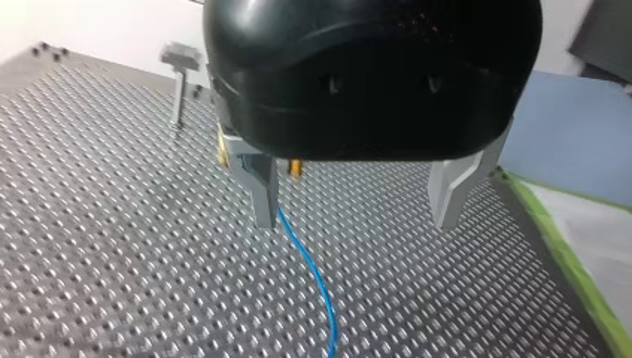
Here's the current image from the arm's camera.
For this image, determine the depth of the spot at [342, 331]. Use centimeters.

41.1 centimeters.

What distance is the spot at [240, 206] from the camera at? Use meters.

0.524 meters.

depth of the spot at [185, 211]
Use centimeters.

49.1 centimeters.

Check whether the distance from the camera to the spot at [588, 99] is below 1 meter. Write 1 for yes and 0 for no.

1

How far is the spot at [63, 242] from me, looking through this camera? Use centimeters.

40.5 centimeters.

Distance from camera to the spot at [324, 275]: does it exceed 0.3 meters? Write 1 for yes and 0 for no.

1

